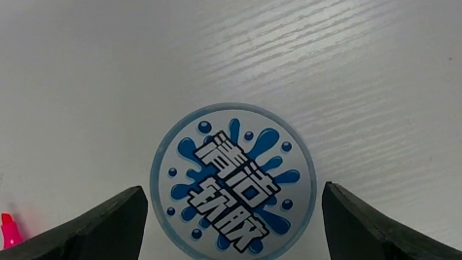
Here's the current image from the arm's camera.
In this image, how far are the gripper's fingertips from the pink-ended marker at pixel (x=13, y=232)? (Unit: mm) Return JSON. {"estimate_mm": 152}
